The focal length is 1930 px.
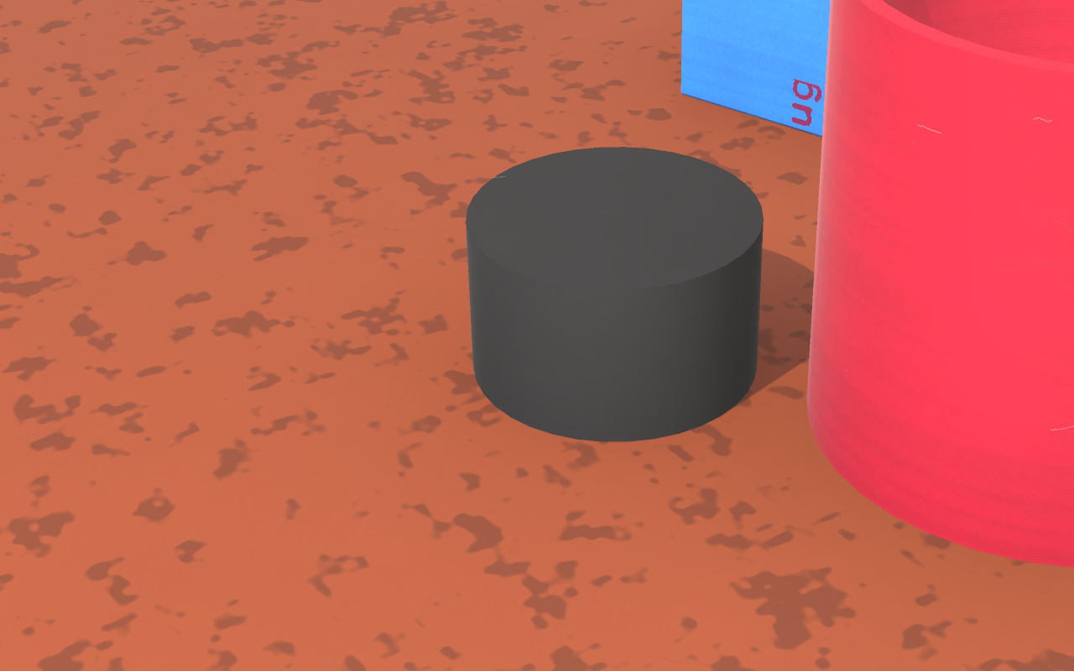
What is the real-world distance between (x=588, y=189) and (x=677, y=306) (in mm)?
35

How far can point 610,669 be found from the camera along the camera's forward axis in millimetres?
275

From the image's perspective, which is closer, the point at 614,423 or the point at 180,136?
the point at 614,423

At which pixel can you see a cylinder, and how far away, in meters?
(614, 292), 0.306 meters

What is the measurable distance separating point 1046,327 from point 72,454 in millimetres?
159

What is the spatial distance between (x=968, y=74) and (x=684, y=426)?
3.47 inches

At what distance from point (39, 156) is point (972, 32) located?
0.20 m

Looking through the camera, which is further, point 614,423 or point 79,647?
point 614,423

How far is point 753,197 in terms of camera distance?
1.086 feet

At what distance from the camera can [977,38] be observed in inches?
12.92

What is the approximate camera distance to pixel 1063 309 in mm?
269

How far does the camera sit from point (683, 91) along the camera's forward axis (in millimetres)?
434

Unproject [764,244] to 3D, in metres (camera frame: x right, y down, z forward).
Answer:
(0.044, -0.018, 0.377)

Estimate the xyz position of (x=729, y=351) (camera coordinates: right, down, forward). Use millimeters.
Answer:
(32, 3, 322)

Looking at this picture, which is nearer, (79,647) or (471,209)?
(79,647)

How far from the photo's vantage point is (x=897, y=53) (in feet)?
0.88

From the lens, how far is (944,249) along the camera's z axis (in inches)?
10.79

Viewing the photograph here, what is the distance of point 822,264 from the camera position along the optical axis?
0.31 metres
